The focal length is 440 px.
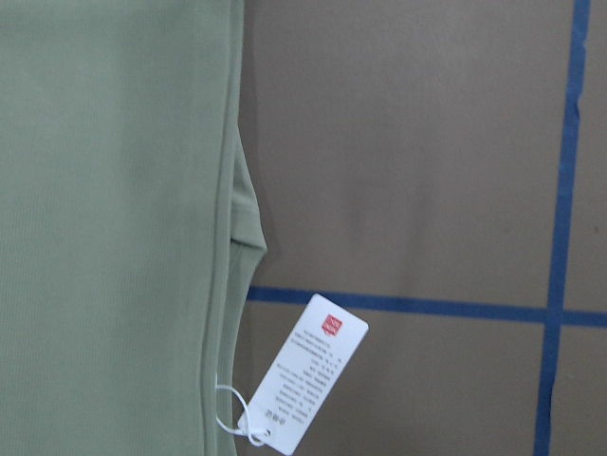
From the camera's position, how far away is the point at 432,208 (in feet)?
0.903

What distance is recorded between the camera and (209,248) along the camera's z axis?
275 mm

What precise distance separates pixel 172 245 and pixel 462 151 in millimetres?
191

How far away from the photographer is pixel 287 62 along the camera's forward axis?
278mm

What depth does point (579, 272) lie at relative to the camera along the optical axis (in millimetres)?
272

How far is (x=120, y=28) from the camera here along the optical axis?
11.06 inches

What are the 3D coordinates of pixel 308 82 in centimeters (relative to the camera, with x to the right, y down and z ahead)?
(0.3, -9.1, 27.8)

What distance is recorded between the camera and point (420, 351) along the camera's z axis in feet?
0.904

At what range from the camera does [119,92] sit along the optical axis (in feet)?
0.917

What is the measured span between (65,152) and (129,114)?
0.048 meters

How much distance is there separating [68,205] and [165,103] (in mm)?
90

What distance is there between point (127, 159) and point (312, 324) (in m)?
0.157

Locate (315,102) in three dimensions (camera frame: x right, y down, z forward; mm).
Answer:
(7, -79, 278)

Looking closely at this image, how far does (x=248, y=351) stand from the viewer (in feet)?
0.917

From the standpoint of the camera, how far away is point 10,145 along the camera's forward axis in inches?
11.13

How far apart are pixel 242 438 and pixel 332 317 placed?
97 millimetres

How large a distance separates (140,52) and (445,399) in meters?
0.292

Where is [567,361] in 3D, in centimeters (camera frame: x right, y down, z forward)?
(16.4, 8.4, 27.3)
